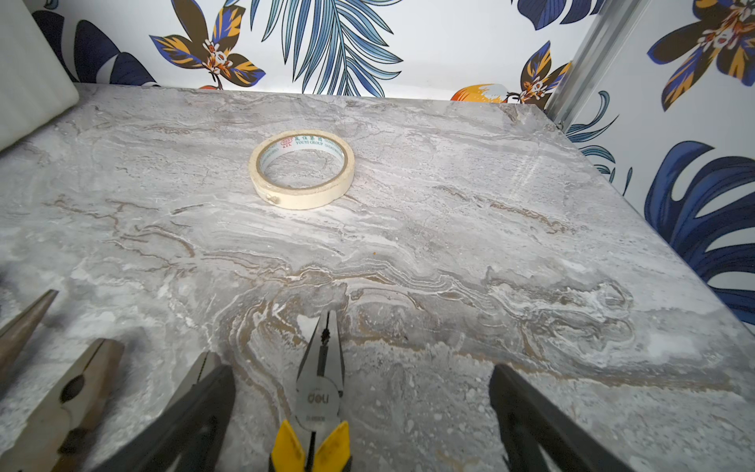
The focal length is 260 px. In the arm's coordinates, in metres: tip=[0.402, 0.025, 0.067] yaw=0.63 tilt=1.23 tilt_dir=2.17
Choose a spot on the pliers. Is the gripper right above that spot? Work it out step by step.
Pliers: pixel (315, 430)
Spot straight below the gripper: (359, 417)
Offset right in the image: about -0.021 m
Offset up in the image: about -0.005 m
Image right, in the arm's axes = (cos(yaw), sin(yaw)) = (cos(0.63), sin(0.63)) = (0.808, 0.589)
Image up, in the arm's axes = (-sin(yaw), cos(yaw)) = (-0.589, 0.808)
Move = offset right * image right + offset up * image up = -0.021 * (0.808, 0.589) + (-0.005) * (-0.589, 0.808) = (-0.014, -0.016) m
Goal = tip + move = (0.402, 0.025) + (-0.014, -0.016) = (0.388, 0.009) m
Length of the move = sqrt((-0.014)^2 + (-0.016)^2) = 0.021 m
Lined up (within 0.02 m)? 0.021 >= 0.02, so no
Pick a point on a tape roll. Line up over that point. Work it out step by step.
Tape roll: pixel (310, 197)
Spot straight below the gripper: (359, 417)
Offset right in the image: about -0.044 m
Offset up in the image: about 0.141 m
Image right, in the arm's axes = (cos(yaw), sin(yaw)) = (cos(0.63), sin(0.63)) = (0.808, 0.589)
Image up, in the arm's axes = (-sin(yaw), cos(yaw)) = (-0.589, 0.808)
Move = offset right * image right + offset up * image up = -0.044 * (0.808, 0.589) + 0.141 * (-0.589, 0.808) = (-0.119, 0.088) m
Goal = tip + move = (0.402, 0.025) + (-0.119, 0.088) = (0.283, 0.113) m
Length of the move = sqrt((-0.119)^2 + 0.088^2) = 0.148 m
Lined up before the move (within 0.02 m)? 0.148 >= 0.02, so no
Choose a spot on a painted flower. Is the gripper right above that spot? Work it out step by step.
Painted flower: pixel (200, 51)
Spot straight below the gripper: (359, 417)
Offset right in the image: about -0.228 m
Offset up in the image: about 0.385 m
Image right, in the arm's axes = (cos(yaw), sin(yaw)) = (cos(0.63), sin(0.63)) = (0.808, 0.589)
Image up, in the arm's axes = (-sin(yaw), cos(yaw)) = (-0.589, 0.808)
Move = offset right * image right + offset up * image up = -0.228 * (0.808, 0.589) + 0.385 * (-0.589, 0.808) = (-0.411, 0.177) m
Goal = tip + move = (0.402, 0.025) + (-0.411, 0.177) = (-0.009, 0.202) m
Length of the move = sqrt((-0.411)^2 + 0.177^2) = 0.447 m
Lined up (within 0.02 m)? 0.447 >= 0.02, so no
